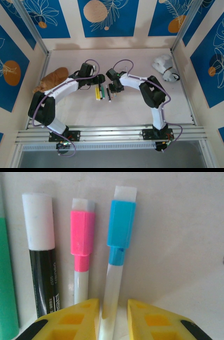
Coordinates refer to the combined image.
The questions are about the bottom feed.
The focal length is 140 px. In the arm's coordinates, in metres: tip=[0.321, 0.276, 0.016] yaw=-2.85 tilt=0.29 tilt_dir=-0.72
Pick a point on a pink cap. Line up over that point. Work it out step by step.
Pink cap: pixel (82, 233)
Spot straight below the gripper: (113, 305)
Offset right in the image ≈ -0.016 m
Offset up in the image ≈ 0.049 m
Image right, in the arm's axes = (cos(yaw), sin(yaw)) = (cos(-2.85), sin(-2.85)) = (-0.958, -0.287)
Image up, in the arm's axes = (-sin(yaw), cos(yaw)) = (0.287, -0.958)
Move = offset right × image right + offset up × image up = -0.016 × (-0.958, -0.287) + 0.049 × (0.287, -0.958) = (0.029, -0.042) m
New position = tip + move = (0.321, 0.276) + (0.029, -0.042) = (0.350, 0.234) m
Distance to move = √(0.029² + (-0.042)²) = 0.051 m
Lined up already (within 0.02 m)? 0.051 ≥ 0.02, so no
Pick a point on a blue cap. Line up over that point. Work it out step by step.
Blue cap: pixel (120, 224)
Spot straight below the gripper: (113, 305)
Offset right in the image ≈ 0.006 m
Offset up in the image ≈ 0.054 m
Image right, in the arm's axes = (cos(yaw), sin(yaw)) = (cos(-2.85), sin(-2.85)) = (-0.958, -0.287)
Image up, in the arm's axes = (-sin(yaw), cos(yaw)) = (0.287, -0.958)
Move = offset right × image right + offset up × image up = 0.006 × (-0.958, -0.287) + 0.054 × (0.287, -0.958) = (0.010, -0.053) m
New position = tip + move = (0.321, 0.276) + (0.010, -0.053) = (0.331, 0.223) m
Distance to move = √(0.010² + (-0.053)²) = 0.054 m
Lined up already (within 0.02 m)? 0.054 ≥ 0.02, so no
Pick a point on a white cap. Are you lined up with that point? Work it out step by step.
White cap: pixel (39, 221)
Spot straight below the gripper: (113, 305)
Offset right in the image ≈ -0.041 m
Offset up in the image ≈ 0.055 m
Image right, in the arm's axes = (cos(yaw), sin(yaw)) = (cos(-2.85), sin(-2.85)) = (-0.958, -0.287)
Image up, in the arm's axes = (-sin(yaw), cos(yaw)) = (0.287, -0.958)
Move = offset right × image right + offset up × image up = -0.041 × (-0.958, -0.287) + 0.055 × (0.287, -0.958) = (0.055, -0.041) m
New position = tip + move = (0.321, 0.276) + (0.055, -0.041) = (0.376, 0.235) m
Distance to move = √(0.055² + (-0.041)²) = 0.069 m
Lined up (within 0.02 m)? 0.069 ≥ 0.02, so no
